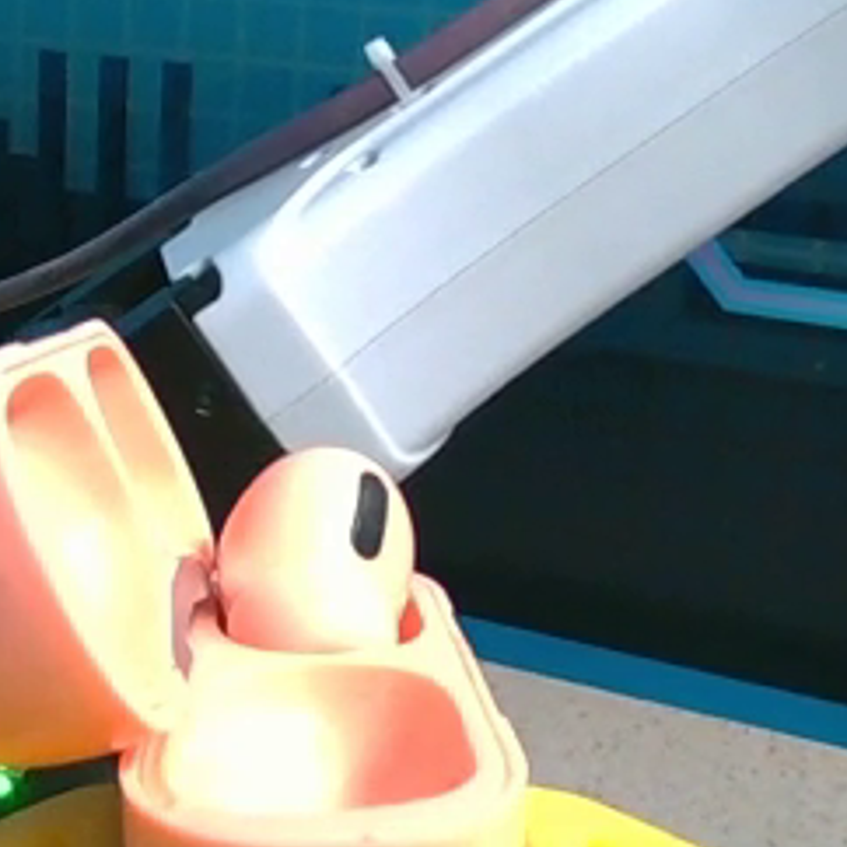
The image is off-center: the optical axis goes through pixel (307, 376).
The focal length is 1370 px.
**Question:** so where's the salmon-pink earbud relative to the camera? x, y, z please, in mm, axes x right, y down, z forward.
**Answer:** (1, 10, 84)

